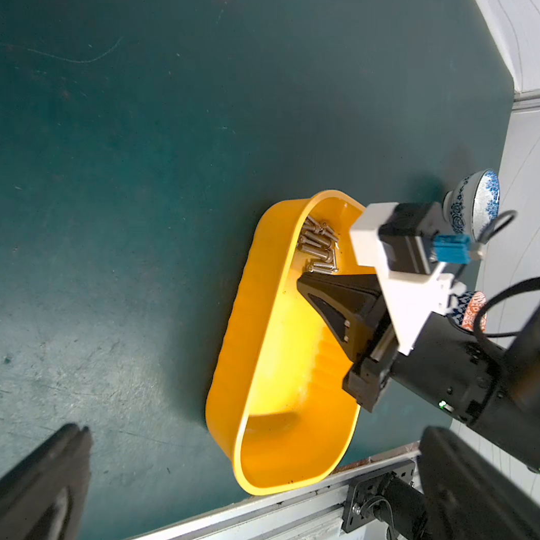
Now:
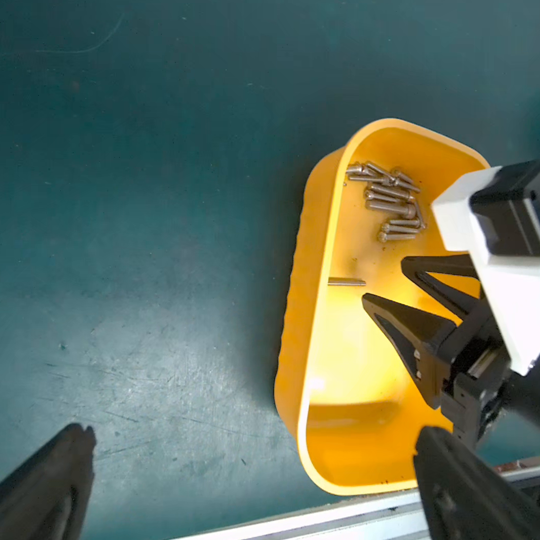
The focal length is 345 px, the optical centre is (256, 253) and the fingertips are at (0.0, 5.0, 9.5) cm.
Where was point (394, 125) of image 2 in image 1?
[337, 196]
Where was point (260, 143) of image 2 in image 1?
[225, 182]
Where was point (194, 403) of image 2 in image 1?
[132, 417]
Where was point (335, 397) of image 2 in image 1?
[257, 408]
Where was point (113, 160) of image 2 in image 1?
[91, 175]
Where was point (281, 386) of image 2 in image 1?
[215, 399]
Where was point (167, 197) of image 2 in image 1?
[137, 219]
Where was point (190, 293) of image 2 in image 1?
[145, 311]
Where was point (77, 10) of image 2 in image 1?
[79, 19]
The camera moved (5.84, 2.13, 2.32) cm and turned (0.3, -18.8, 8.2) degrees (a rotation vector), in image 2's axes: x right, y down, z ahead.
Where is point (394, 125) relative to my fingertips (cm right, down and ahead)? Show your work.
Match in image 1: (337, 196)
Lens distortion: small
Corrected for the turn = (337, 196) rotated by (-0.3, 18.8, -8.2) degrees = (460, 168)
Shift in x = 460 - 394 = 66 px
Pixels from centre = 460 - 256 = 204 px
Depth = (focal length * move right - pixels from centre * move ahead) / shift = (345 * 5.84 - 204 * 2.32) / 66 = (2014.8 - 473.28) / 66 = 1541.52 / 66 = 23.4 cm
Right of the camera ~ 9.3 cm
Down from the camera ~ -8.1 cm
Offset = (right, down, depth) - fingertips = (9.3, -8.1, 23.4) - (0.0, 5.0, 9.5) = (9.3, -13.1, 13.9) cm
Is that point where the fingertips would close? no
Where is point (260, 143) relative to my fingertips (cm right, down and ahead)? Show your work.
Match in image 1: (225, 182)
Lens distortion: small
Corrected for the turn = (225, 182) rotated by (-0.3, 18.8, -8.2) degrees = (329, 179)
Shift in x = 329 - 260 = 69 px
Pixels from centre = 329 - 256 = 73 px
Depth = (focal length * move right - pixels from centre * move ahead) / shift = (345 * 5.84 - 73 * 2.32) / 69 = (2014.8 - 169.36) / 69 = 1845.44 / 69 = 26.7 cm
Right of the camera ~ 0.3 cm
Down from the camera ~ -8.0 cm
Offset = (right, down, depth) - fingertips = (0.3, -8.0, 26.7) - (0.0, 5.0, 9.5) = (0.3, -13.0, 17.2) cm
Is that point where the fingertips would close? no
